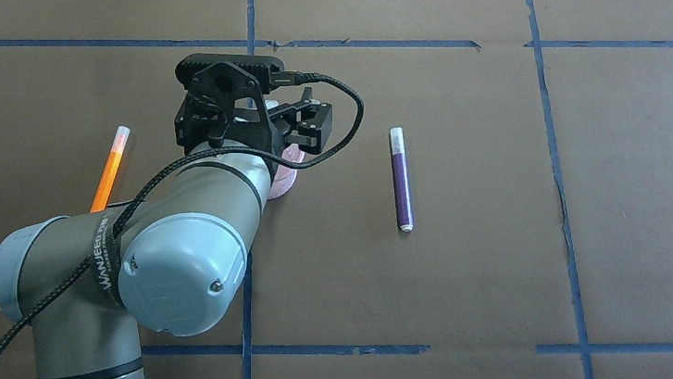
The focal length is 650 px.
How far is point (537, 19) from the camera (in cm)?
91.3
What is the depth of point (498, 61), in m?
0.89
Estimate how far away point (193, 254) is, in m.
0.40
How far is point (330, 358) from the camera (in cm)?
75.7
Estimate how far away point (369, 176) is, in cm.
83.0
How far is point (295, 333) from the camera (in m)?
0.76
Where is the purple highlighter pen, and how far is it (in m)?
(397, 135), 0.852 m
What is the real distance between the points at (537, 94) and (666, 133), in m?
0.17
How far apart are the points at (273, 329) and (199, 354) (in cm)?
9.1
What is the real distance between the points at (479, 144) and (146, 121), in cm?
44.0
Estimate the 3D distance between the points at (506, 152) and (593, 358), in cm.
26.2
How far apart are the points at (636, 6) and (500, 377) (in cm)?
55.7
